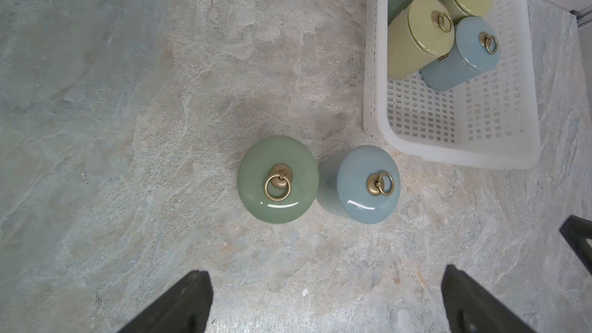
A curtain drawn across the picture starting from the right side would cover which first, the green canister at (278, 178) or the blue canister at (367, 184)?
the blue canister

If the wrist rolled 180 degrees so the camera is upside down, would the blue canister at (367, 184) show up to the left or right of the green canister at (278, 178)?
left

